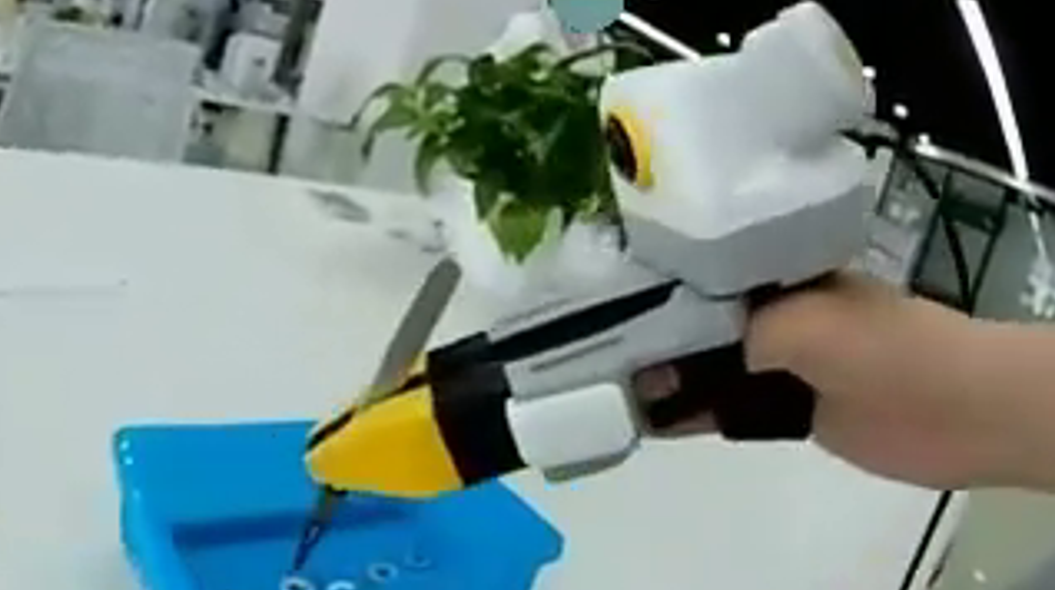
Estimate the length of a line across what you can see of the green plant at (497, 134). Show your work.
Actual size ≈ 21.7 cm
Opposite edges: (497, 58), (497, 243)
Apparent size = 243 - 58 = 185 px
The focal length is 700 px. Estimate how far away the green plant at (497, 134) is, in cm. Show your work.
Distance = focal length · actual size / apparent size = 700 · 21.7 / 185 = 82.1 cm
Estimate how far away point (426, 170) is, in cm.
85.3
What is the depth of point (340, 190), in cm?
125.6
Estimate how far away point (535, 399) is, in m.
0.18
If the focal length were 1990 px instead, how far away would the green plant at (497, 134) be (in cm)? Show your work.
Distance = focal length · actual size / apparent size = 1990 · 21.7 / 185 = 233.4 cm
